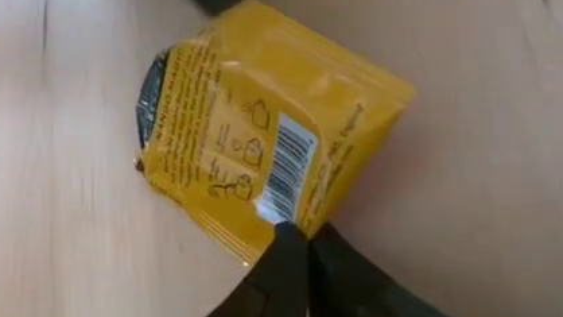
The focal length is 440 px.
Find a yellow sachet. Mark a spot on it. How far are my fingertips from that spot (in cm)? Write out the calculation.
Where the fingertips would meet: at (303, 257), depth ≈ 10.9 cm
Yellow sachet: at (270, 109), depth ≈ 10.2 cm
Forward = object depth − fingertip depth = 10.2 − 10.9 = -0.7 cm
Right of the fingertips ≈ -0.8 cm
Down from the fingertips ≈ -3.5 cm
Straight-line distance = √(forward² + right² + down²) = √((-0.7)² + (-0.8)² + (-3.5)²) = 3.7 cm
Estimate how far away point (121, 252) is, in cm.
14.0
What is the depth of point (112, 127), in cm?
14.8
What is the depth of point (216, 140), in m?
0.112
